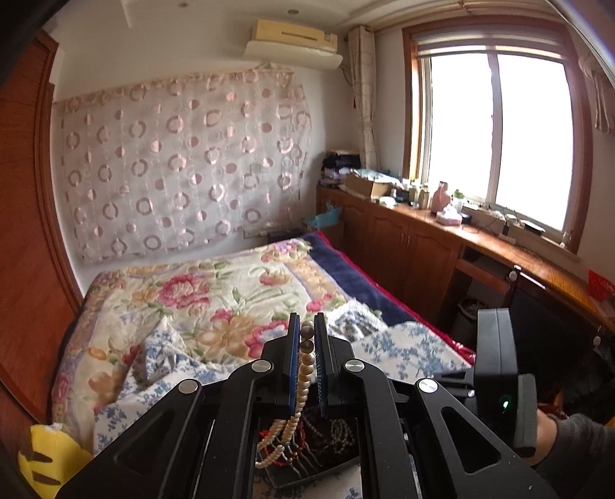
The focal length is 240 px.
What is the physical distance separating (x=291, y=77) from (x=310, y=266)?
1725 millimetres

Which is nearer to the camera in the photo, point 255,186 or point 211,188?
point 211,188

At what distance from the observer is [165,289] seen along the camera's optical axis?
1.026 m

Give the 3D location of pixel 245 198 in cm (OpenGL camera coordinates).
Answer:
(-54.1, 54.8, -197.2)

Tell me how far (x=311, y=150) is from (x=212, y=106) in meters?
1.000

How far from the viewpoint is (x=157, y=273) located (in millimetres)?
1132

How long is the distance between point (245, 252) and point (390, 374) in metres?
1.180

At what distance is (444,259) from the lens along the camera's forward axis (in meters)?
1.230

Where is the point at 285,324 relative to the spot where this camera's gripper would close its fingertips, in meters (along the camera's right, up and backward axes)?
(-0.081, -0.200, -0.718)

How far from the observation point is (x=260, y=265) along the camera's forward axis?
4.162ft

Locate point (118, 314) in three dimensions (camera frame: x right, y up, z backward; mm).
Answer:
(-840, -237, -782)

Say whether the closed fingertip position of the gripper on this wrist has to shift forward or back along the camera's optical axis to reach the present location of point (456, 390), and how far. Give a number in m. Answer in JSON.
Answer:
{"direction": "forward", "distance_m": 0.037}

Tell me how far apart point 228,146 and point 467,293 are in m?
2.195

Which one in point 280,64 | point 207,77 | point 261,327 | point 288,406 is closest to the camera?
point 288,406

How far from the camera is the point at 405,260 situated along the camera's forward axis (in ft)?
4.938

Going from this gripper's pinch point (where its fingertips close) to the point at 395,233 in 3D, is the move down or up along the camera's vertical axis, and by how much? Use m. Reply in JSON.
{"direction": "up", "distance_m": 0.227}

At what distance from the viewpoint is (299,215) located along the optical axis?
7.438ft

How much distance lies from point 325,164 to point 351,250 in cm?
87.6

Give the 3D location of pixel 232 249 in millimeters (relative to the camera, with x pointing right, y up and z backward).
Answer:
(-690, 110, -2104)

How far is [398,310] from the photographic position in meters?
0.935

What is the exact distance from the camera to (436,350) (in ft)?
1.313

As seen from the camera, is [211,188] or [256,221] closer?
[211,188]

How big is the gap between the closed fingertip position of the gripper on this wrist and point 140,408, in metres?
0.362

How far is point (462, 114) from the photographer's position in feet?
4.068

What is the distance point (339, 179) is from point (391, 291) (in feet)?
3.582

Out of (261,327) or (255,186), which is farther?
(255,186)

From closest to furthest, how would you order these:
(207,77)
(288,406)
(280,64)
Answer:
(288,406)
(207,77)
(280,64)
